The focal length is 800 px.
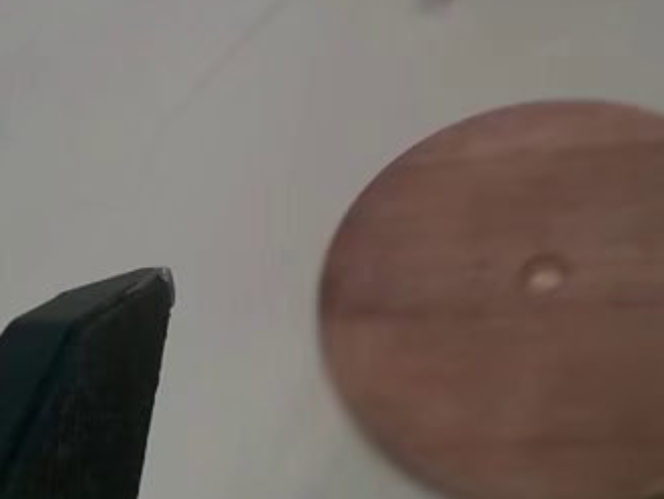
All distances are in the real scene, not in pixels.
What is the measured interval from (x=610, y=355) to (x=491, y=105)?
13.0cm

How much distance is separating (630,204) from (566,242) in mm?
22

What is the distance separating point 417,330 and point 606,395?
0.179 feet

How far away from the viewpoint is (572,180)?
238 millimetres

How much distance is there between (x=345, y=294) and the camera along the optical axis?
241 mm

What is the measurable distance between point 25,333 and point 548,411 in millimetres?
151

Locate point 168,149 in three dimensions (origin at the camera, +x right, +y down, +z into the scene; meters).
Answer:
(-0.069, -0.043, 0.344)

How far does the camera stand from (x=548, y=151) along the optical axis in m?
0.246

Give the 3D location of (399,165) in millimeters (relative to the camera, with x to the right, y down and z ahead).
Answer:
(23, -28, 264)

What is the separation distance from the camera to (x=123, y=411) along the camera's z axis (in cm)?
8.7

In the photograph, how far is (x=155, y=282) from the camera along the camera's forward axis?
0.101 meters

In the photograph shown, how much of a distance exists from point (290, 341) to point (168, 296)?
16.4cm

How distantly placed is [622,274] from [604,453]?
0.170 ft

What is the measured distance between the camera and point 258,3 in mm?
390

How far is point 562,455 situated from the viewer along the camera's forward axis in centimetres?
19.1

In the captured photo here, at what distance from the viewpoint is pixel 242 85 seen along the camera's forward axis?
355 mm

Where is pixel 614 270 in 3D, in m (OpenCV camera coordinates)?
(0.078, 0.006, 0.216)

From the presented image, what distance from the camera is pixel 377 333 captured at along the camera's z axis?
22.9cm
